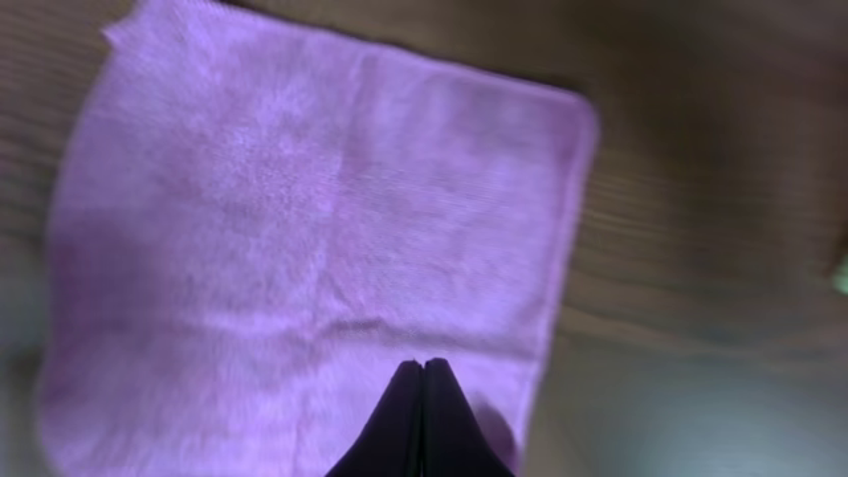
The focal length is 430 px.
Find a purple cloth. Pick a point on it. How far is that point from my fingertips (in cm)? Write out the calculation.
Where the fingertips would meet: pixel (419, 394), depth ≈ 9.5 cm
Purple cloth: pixel (316, 206), depth ≈ 24.8 cm
Forward = object depth - fingertip depth = 24.8 - 9.5 = 15.3 cm
Right of the fingertips ≈ -6.0 cm
Down from the fingertips ≈ -5.2 cm
Straight-line distance = √(forward² + right² + down²) = √(15.3² + (-6.0)² + (-5.2)²) = 17.2 cm
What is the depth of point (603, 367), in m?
0.296
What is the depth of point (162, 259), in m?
0.240
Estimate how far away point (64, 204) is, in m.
0.229
